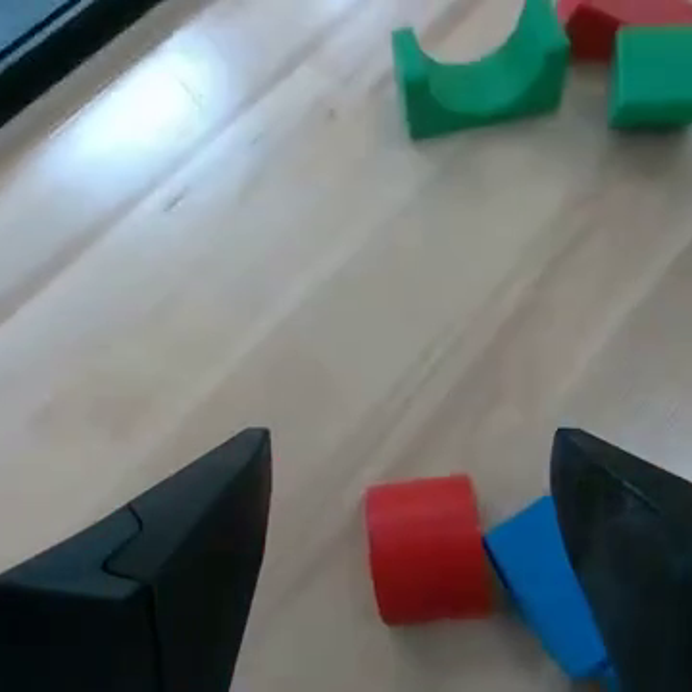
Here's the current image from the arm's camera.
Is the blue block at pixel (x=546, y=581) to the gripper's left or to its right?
Relative to the gripper, the blue block at pixel (x=546, y=581) is on the right.
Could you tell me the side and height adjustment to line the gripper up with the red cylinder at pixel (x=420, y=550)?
For the TCP to aim directly at the red cylinder at pixel (x=420, y=550), the required in-plane correction is 5 mm right and 48 mm down.
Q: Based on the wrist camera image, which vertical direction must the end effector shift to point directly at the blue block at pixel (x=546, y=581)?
In my own camera frame, to point at the blue block at pixel (x=546, y=581) I have to go down.
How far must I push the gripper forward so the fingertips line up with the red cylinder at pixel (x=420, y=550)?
The along-axis distance from the fingertips to the red cylinder at pixel (x=420, y=550) works out to 38 mm.
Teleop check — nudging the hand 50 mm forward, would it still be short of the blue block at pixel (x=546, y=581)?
no
